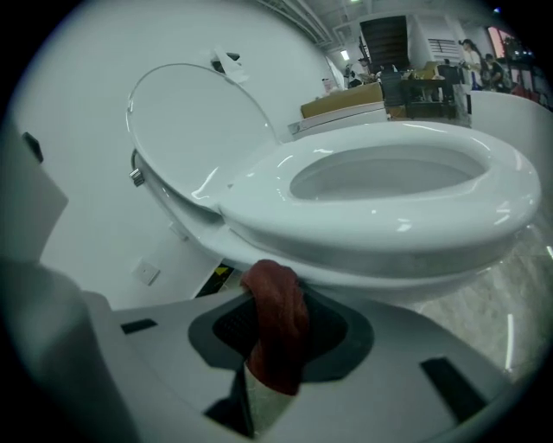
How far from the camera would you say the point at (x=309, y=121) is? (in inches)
About 29.5 in.
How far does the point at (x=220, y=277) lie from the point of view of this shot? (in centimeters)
Approximately 64.2 cm.
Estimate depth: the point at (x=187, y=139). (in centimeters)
Around 20.6 cm.
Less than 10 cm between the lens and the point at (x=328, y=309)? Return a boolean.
true
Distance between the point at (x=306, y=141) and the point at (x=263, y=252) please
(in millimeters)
It's about 307 mm.
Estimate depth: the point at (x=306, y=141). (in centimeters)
I'd estimate 30.6 cm.
